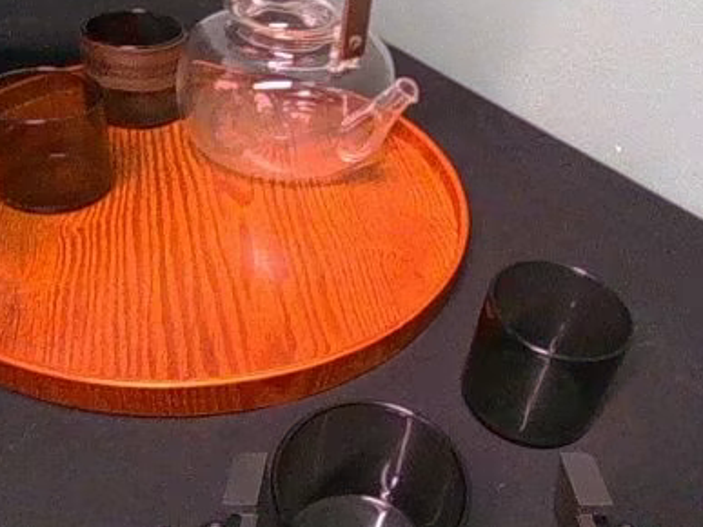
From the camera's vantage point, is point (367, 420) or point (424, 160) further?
point (424, 160)

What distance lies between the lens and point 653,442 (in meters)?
0.326

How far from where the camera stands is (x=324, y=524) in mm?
276

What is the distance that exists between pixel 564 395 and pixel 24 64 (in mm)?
482

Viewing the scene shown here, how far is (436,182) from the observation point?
47.9cm

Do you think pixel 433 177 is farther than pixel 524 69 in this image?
No

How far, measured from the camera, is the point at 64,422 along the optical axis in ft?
0.999

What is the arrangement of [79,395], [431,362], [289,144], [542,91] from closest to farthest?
[79,395] < [431,362] < [289,144] < [542,91]

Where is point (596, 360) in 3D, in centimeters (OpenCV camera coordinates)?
(9.8, 3.9, 28.1)

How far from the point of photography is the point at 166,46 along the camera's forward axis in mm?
466

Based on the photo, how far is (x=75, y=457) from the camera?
0.958 feet

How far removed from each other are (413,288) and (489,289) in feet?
0.279

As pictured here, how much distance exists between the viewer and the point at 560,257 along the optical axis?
1.426 feet

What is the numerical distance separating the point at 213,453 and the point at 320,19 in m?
0.266

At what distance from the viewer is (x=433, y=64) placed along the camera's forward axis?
65.5 centimetres

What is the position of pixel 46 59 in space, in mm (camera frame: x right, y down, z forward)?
(-240, -161, 573)

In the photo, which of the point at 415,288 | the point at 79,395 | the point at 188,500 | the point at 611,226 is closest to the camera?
the point at 188,500

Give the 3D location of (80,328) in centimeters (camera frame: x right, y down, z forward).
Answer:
(-12.7, 3.0, 34.3)

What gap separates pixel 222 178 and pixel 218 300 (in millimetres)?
116

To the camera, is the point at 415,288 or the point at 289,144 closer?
the point at 415,288

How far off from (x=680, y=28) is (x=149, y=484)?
0.426 m

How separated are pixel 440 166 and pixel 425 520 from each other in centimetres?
26.9

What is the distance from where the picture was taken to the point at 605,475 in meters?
0.308
